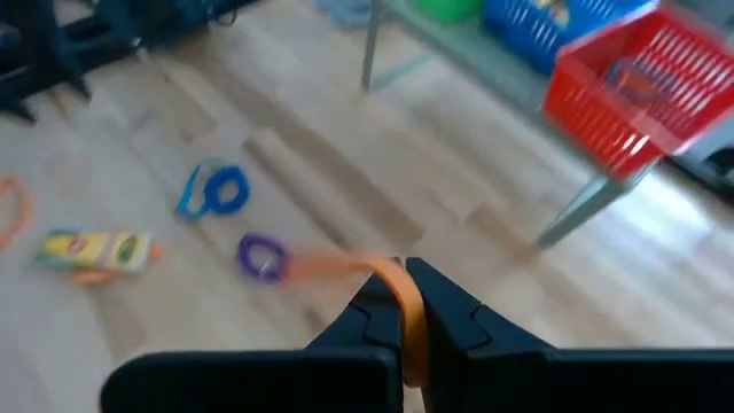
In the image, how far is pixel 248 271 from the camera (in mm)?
370

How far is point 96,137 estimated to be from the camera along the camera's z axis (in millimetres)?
426

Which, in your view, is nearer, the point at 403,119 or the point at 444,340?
the point at 444,340

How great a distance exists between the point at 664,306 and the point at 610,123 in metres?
0.260

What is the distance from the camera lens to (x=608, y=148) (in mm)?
289

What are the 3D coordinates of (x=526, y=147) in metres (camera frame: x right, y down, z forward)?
(0.203, -0.078, 0.495)

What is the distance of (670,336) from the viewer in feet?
1.274

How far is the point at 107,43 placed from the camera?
47.4 centimetres

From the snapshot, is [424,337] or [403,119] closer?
[424,337]

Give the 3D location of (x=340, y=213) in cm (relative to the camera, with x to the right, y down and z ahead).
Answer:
(-3.9, 0.9, 41.5)

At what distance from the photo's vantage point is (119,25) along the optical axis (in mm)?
478

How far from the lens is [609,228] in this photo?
446 mm

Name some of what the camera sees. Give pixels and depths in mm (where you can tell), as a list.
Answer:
- red basket [642,79]: 346 mm
- orange band [404,301]

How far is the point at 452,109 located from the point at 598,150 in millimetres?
242

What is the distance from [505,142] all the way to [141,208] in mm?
443

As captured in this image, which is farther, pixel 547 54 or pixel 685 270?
pixel 685 270

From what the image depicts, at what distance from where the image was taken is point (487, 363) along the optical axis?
0.165 ft
